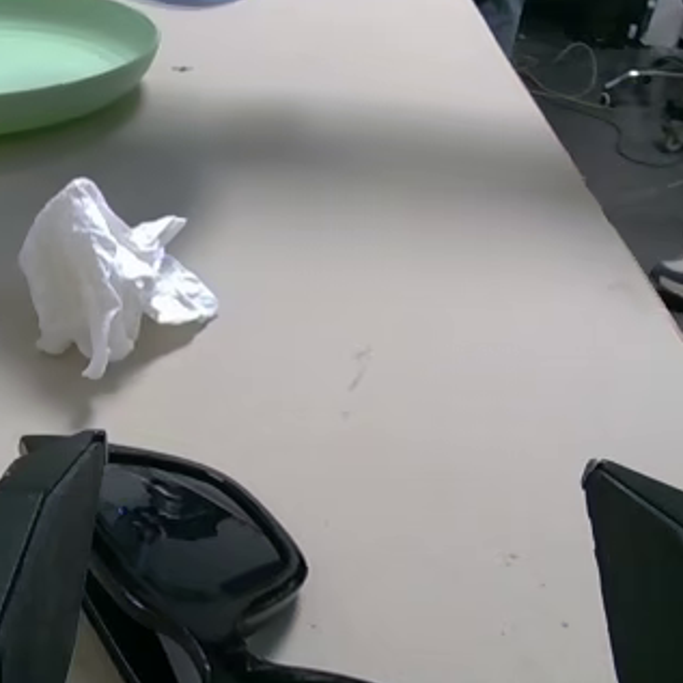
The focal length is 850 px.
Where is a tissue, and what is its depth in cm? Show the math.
Position in the image: (100, 272)
Edges: (62, 192), (137, 335)
Apparent size = √((137 - 62)² + (335 - 192)²) = 161 px
Actual size ≈ 4.6 cm
Depth = focal length · actual size / apparent size = 850 · 4.6 / 161 = 24.3 cm
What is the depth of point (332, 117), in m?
0.423
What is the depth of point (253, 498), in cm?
21.0
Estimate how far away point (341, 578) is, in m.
0.201
